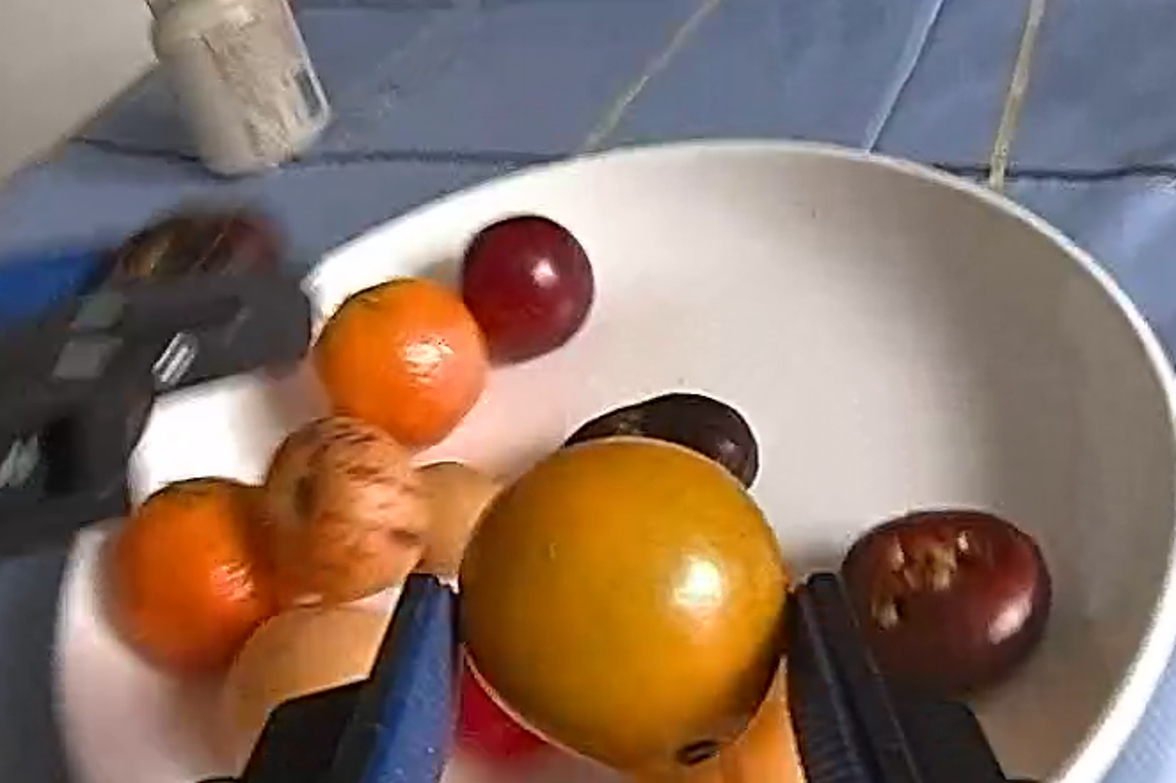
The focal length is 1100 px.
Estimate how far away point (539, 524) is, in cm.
11.4
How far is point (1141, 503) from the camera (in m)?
0.196
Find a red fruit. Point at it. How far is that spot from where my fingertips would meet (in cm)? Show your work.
Where the fingertips would meet: pixel (626, 637), depth ≈ 12.9 cm
Red fruit: pixel (521, 277), depth ≈ 29.7 cm
Ahead = object depth - fingertip depth = 29.7 - 12.9 = 16.8 cm
Right of the fingertips ≈ -2.7 cm
Down from the fingertips ≈ -5.2 cm
Straight-line distance = √(ahead² + right² + down²) = √(16.8² + (-2.7)² + (-5.2)²) = 17.8 cm
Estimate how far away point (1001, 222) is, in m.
0.270
